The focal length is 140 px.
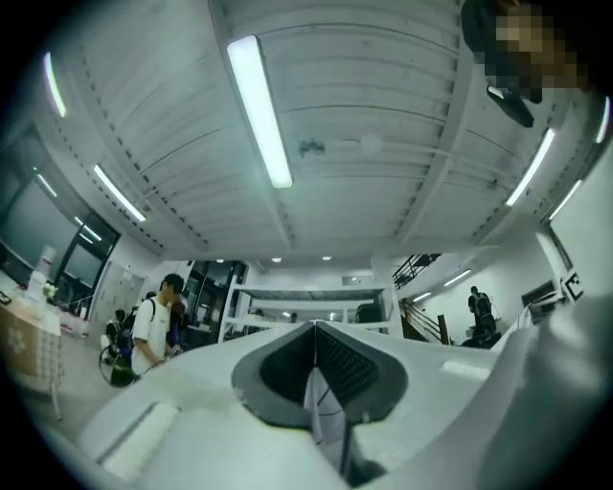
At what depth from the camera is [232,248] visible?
2648mm

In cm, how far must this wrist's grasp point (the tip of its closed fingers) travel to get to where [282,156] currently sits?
117.0

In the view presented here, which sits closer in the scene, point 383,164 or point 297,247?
point 383,164

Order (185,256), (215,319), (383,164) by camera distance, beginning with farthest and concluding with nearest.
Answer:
(215,319), (185,256), (383,164)

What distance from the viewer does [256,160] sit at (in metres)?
1.153

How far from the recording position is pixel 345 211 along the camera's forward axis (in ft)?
6.216

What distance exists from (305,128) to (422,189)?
147.6cm

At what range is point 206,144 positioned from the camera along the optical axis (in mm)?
1093

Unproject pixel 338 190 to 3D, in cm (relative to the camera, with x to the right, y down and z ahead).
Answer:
(32.7, -70.0, 162.0)

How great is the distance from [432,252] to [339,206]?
186.5cm

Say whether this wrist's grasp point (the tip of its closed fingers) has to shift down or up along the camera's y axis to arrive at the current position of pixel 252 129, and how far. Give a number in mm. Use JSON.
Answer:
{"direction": "up", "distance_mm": 899}

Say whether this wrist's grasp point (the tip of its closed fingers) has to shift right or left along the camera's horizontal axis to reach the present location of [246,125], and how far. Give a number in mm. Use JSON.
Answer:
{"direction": "left", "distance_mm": 513}

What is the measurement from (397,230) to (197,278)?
6174 mm

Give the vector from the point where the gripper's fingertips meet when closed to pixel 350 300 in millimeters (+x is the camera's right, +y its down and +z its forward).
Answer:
(557, 666, 1881)

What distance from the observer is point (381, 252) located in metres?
2.230

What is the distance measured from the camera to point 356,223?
2.084 meters

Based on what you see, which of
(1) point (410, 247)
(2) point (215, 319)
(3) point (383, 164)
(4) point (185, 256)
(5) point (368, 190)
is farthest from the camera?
(2) point (215, 319)

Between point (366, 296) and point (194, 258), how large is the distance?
11.515ft

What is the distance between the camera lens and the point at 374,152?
0.965m

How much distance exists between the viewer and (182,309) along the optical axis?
3.172 m

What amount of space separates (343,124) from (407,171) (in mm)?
868

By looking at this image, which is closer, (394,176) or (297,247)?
(394,176)

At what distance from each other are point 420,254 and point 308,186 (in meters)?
2.157

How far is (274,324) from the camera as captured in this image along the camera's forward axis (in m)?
1.408

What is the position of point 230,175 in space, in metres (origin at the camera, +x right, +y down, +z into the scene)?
(-0.930, -0.866, 1.444)

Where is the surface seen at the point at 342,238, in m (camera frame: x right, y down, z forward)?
(0.540, -0.195, 2.436)

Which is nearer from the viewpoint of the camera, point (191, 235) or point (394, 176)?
point (394, 176)
